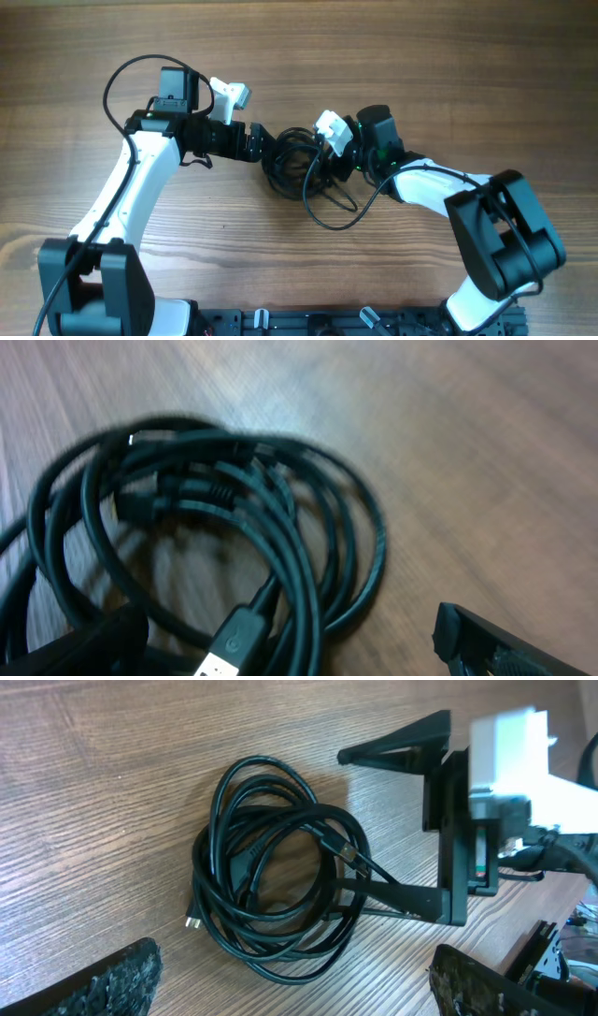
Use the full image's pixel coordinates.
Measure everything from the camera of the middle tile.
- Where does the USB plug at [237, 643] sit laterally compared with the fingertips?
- Estimate: 1.8 centimetres to the left.
